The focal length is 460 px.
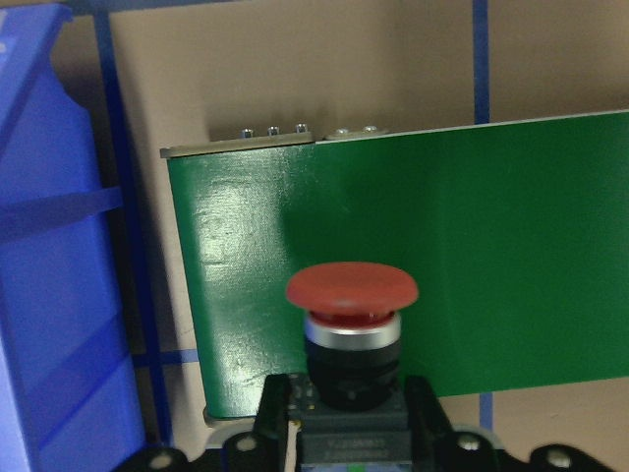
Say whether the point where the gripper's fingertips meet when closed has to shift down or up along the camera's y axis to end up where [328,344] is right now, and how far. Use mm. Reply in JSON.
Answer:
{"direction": "up", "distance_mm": 24}

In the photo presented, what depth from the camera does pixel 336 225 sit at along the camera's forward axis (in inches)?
9.67

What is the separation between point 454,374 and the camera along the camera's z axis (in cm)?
26.2

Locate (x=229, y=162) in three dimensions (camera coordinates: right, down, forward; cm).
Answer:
(-4.6, -3.9, 23.8)

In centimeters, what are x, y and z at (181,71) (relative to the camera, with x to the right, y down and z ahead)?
(-8.7, -10.7, 29.4)

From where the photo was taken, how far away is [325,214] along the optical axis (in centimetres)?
24.4

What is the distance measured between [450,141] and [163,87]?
0.185 meters

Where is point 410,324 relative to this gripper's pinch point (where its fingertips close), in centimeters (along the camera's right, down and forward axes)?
(4.0, -0.8, 9.6)

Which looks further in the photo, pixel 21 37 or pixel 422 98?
pixel 422 98

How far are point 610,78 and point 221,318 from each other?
291mm

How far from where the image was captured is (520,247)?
24.9 centimetres

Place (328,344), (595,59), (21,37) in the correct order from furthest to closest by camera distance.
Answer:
1. (595,59)
2. (21,37)
3. (328,344)

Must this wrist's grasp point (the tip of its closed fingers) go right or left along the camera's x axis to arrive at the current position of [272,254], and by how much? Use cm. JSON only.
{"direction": "left", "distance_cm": 3.7}

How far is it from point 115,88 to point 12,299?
0.512 feet

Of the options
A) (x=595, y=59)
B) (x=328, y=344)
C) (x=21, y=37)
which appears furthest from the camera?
(x=595, y=59)

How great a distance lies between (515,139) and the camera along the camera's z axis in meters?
0.239

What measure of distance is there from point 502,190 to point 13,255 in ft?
0.791

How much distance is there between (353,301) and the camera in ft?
0.470

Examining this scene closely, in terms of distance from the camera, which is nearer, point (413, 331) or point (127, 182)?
point (413, 331)

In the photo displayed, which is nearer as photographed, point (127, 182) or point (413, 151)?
point (413, 151)

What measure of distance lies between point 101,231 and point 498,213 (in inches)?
9.51

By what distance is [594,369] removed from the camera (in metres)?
0.262

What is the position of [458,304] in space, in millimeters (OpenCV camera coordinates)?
(79, 37, 255)

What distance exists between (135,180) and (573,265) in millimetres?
275

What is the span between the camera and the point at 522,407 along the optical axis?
13.54 inches

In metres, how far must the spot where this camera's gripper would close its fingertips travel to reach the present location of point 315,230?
0.106

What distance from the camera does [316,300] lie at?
0.147 metres
